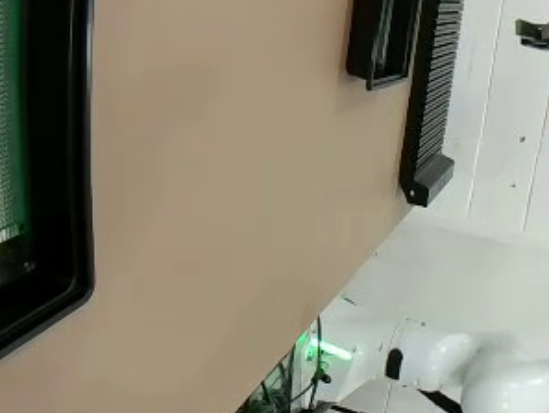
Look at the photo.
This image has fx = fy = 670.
[INFO] closest between the surface at (413, 232) and the surface at (439, 371): the surface at (439, 371)
[INFO] the surface at (451, 265) depth from viewpoint: 2132 mm
[INFO] the surface at (353, 71) depth from viewpoint: 622 mm
[INFO] the surface at (285, 175) depth: 556 mm
[INFO] the surface at (182, 28) distance from lens: 370 mm
